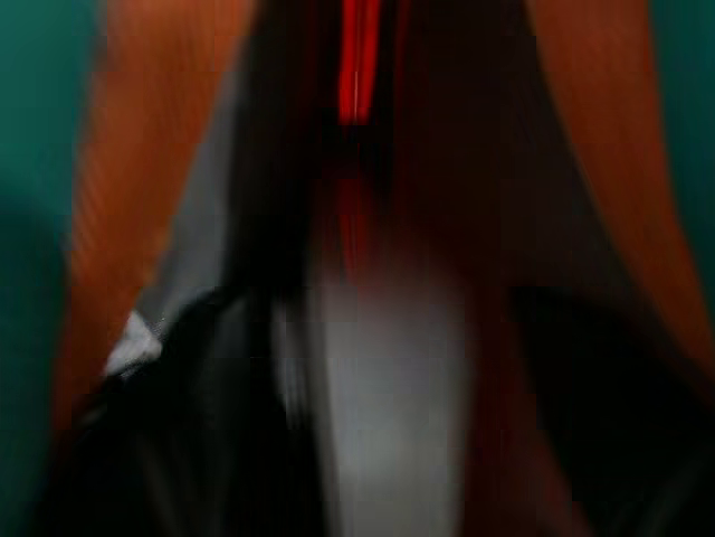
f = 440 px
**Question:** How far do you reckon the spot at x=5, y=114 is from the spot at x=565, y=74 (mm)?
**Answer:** Just about 97 millimeters.

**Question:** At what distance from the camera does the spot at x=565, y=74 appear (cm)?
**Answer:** I'd estimate 6.0 centimeters.

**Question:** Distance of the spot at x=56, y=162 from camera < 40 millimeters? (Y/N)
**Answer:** N

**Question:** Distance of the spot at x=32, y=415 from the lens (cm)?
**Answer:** The camera is 5.4 centimeters from the spot at x=32, y=415.

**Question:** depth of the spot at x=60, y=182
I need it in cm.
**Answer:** Approximately 7.7 centimeters.

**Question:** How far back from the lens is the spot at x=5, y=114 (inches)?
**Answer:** That's 3.2 inches.

